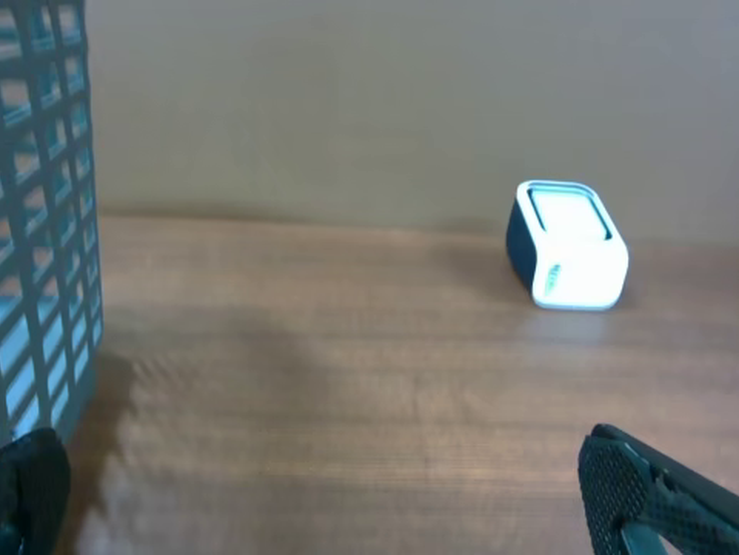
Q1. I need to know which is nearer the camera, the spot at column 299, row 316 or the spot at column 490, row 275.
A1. the spot at column 299, row 316

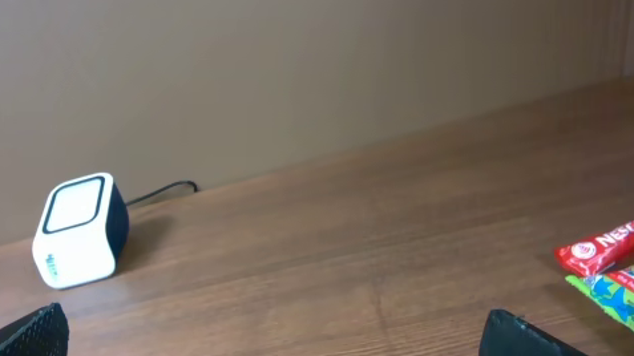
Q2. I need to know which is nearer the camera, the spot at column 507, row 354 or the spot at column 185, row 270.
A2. the spot at column 507, row 354

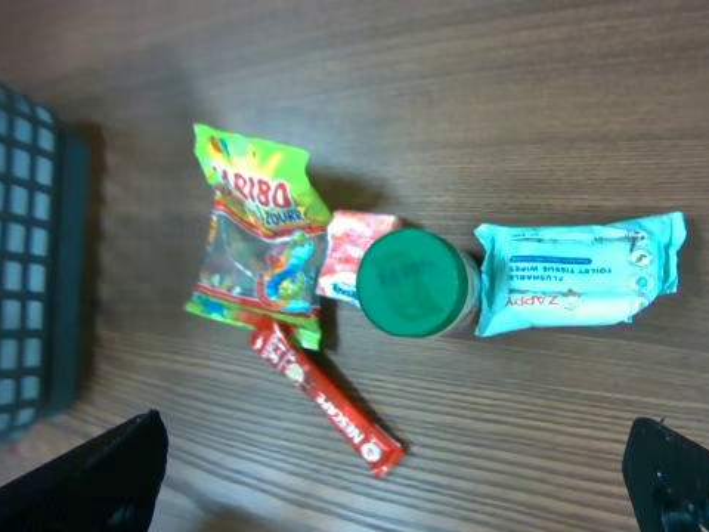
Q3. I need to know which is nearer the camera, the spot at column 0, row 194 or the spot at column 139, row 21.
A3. the spot at column 0, row 194

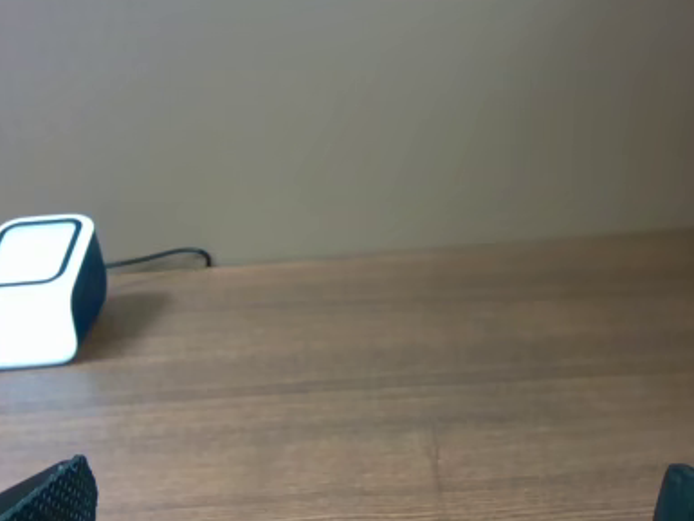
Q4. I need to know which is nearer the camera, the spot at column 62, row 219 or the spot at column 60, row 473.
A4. the spot at column 60, row 473

